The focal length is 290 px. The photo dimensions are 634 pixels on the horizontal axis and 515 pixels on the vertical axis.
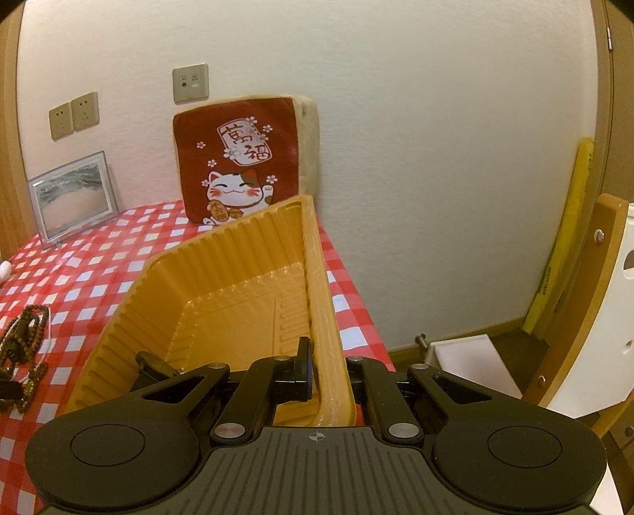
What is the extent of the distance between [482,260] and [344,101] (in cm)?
77.6

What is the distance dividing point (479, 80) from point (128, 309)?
98.8cm

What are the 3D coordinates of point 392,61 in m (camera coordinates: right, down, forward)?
(0.191, -0.542, 0.596)

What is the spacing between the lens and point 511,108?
700 mm

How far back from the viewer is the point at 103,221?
0.570 metres

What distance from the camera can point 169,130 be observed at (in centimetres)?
58.7

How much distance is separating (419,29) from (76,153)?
0.963m

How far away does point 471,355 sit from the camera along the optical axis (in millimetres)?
786

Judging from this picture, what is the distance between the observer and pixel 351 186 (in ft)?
2.526

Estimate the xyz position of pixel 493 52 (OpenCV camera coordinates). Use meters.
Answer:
(0.536, -0.678, 0.589)

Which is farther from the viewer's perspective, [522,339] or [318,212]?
[522,339]

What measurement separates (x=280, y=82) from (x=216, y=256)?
0.505 metres

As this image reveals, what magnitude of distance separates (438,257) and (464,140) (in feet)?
1.331

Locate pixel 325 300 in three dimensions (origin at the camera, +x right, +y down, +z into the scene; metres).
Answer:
(0.003, 0.012, 0.137)

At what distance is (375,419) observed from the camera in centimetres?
6.2

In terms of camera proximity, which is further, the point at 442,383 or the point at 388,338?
the point at 388,338

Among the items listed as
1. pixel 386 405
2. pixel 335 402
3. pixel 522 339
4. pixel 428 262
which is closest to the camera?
pixel 386 405

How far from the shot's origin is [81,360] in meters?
0.253

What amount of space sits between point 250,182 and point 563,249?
1.353m

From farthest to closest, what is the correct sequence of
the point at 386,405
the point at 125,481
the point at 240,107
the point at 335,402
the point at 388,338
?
the point at 388,338, the point at 240,107, the point at 335,402, the point at 386,405, the point at 125,481

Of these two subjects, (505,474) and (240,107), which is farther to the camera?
(240,107)

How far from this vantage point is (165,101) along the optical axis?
1.793 feet

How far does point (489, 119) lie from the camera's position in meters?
0.717
